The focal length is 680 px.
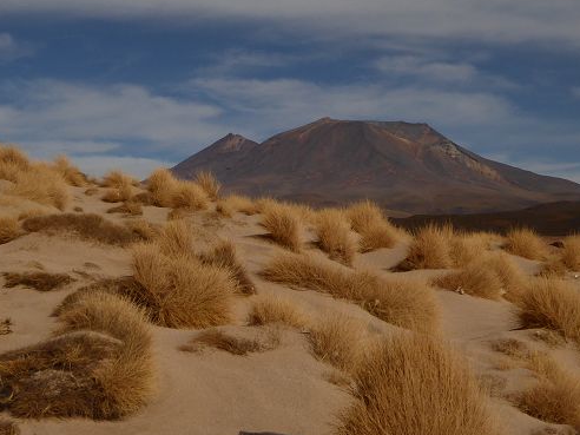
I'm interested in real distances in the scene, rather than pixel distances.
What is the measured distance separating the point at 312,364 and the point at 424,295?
3439 mm

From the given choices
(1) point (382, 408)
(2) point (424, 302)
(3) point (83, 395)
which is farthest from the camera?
(2) point (424, 302)

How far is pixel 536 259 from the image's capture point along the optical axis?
15926mm

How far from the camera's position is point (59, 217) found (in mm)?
9687

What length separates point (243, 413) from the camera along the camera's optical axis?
4.84 m

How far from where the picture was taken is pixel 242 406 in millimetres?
4945

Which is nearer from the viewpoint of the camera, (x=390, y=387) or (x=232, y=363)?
(x=390, y=387)

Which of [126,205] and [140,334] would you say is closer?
[140,334]

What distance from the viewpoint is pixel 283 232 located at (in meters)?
12.2

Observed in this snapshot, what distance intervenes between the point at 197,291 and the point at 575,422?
349 centimetres

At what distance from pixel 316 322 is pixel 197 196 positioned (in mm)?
9166

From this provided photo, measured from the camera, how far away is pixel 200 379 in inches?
207

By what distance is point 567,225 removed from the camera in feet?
105

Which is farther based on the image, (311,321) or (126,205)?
(126,205)

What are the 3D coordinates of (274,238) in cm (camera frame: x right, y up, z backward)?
(-30, -39, -1234)

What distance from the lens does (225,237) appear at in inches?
477

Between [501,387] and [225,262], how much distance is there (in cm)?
344

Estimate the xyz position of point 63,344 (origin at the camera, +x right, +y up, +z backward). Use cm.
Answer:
(-166, -93, -483)

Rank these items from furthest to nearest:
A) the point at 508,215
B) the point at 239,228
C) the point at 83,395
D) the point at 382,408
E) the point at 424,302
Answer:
the point at 508,215 > the point at 239,228 > the point at 424,302 > the point at 83,395 > the point at 382,408

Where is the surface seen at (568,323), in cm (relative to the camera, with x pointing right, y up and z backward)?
(336, -129, -850)

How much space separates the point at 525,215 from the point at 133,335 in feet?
114

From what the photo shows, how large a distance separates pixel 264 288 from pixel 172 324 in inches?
90.9

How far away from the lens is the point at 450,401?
141 inches
